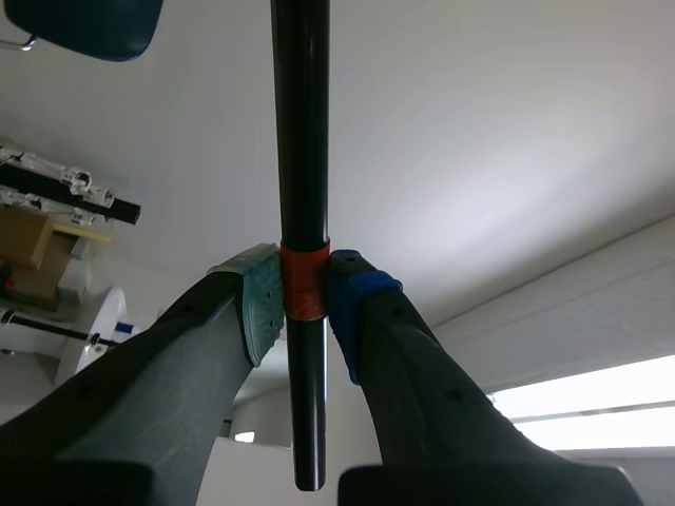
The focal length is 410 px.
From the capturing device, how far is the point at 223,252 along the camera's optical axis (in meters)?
2.13

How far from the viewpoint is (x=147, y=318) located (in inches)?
91.74

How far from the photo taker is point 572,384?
1.57m

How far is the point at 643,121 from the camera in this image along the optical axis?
1.14 metres

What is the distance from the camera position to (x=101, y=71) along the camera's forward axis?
1.22 metres

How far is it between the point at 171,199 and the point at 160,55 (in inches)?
29.22

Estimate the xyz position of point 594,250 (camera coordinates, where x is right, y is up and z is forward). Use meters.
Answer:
(1.029, 0.001, 1.685)

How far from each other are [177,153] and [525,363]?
66.61 inches

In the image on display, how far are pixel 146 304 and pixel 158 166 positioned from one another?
107.3cm

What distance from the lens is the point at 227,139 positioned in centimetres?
141.5

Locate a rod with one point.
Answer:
[300,159]

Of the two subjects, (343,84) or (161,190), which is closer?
(343,84)

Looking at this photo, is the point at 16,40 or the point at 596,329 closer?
the point at 16,40

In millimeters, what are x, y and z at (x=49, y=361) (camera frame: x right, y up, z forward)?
(-1440, -539, 1986)

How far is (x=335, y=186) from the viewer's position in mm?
1566

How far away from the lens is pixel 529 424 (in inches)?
66.61

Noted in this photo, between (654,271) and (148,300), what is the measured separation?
239.7 cm

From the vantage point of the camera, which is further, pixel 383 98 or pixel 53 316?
pixel 53 316
